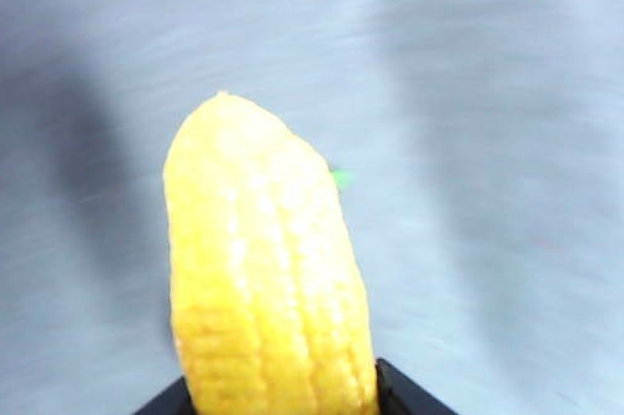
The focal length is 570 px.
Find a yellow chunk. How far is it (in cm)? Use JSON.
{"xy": [268, 303], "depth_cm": 11.8}
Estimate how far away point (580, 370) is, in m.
0.477
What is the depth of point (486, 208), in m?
0.462
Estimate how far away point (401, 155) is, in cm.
44.0
